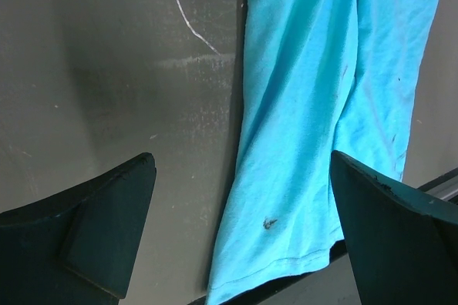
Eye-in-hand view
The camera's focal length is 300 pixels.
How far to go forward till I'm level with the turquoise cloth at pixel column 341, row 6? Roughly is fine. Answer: Roughly 10cm.
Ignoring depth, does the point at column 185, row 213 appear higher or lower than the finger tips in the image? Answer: Lower.
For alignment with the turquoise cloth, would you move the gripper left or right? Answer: Right.
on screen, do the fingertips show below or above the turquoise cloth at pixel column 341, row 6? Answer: Below.
